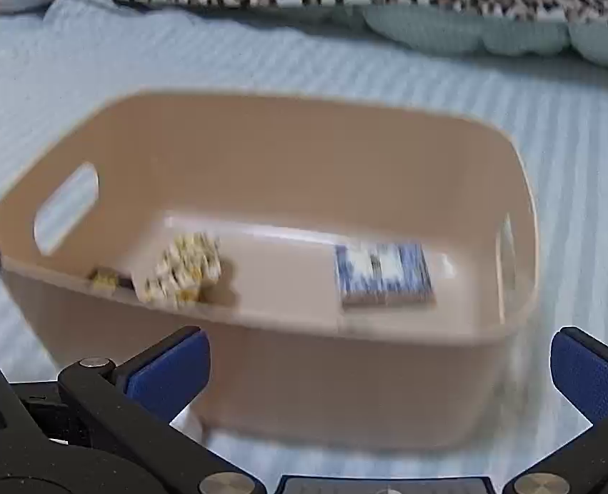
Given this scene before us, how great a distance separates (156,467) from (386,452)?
23.8cm

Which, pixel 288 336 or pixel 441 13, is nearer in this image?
pixel 288 336

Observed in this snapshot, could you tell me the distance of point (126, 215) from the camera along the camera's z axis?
0.41 m

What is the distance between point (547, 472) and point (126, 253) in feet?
1.29

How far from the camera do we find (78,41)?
0.75 m

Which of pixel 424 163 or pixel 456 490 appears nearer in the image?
pixel 456 490

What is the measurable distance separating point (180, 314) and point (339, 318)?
0.548ft

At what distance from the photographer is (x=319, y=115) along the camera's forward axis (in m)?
0.37

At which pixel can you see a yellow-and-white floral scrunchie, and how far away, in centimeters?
(182, 268), 35.2 centimeters

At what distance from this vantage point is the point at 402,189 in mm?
382

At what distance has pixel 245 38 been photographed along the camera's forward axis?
715mm

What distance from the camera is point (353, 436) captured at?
26.5cm

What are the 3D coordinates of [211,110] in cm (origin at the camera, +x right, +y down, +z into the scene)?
(-7.0, -9.9, 38.3)

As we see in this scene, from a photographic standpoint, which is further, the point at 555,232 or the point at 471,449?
the point at 555,232

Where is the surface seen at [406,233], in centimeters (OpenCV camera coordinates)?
(7.7, -1.0, 40.1)

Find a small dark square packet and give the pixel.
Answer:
[109,277]

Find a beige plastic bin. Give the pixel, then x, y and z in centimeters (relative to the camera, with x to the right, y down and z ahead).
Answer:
(277, 350), at (-1.1, 4.2, 21.7)

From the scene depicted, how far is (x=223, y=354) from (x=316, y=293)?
158 millimetres

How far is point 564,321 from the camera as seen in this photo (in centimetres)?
33.6

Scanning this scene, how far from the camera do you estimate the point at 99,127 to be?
0.37 metres

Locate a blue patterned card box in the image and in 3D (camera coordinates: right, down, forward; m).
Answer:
(384, 273), at (0.055, 0.018, 0.362)
